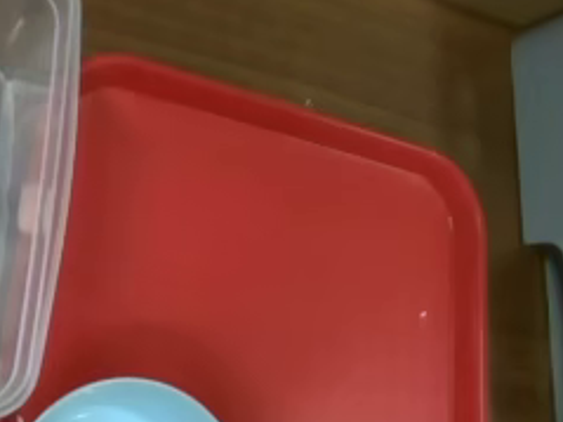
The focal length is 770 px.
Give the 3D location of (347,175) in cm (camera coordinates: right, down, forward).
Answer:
(3.9, -2.2, 49.2)

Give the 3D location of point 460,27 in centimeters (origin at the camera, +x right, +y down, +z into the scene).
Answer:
(12.5, -13.2, 58.6)

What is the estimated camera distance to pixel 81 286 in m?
0.381

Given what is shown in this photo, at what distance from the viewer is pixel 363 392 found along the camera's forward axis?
18.13 inches

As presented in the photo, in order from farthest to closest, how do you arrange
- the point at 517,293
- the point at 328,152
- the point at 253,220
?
the point at 517,293
the point at 328,152
the point at 253,220

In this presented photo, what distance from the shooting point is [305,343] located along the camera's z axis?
1.468ft

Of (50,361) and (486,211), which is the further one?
(486,211)

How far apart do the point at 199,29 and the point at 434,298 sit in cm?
22.3

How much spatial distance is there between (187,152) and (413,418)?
0.209m

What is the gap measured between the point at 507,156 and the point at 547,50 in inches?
3.16

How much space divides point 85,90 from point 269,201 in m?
0.125

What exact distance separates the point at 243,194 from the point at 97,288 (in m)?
0.107

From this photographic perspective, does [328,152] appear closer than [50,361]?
No

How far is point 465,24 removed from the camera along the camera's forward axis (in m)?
0.590

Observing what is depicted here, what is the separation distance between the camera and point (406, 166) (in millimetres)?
517

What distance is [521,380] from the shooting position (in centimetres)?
53.3

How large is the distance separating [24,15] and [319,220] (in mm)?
222

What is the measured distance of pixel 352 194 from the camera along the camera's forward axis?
49.1cm

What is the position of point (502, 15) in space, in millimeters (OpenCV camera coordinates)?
(157, -142, 600)

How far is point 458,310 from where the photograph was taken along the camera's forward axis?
51.4 cm

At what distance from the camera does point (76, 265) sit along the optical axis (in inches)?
15.05

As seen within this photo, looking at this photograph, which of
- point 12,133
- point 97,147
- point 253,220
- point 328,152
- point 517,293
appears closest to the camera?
point 12,133
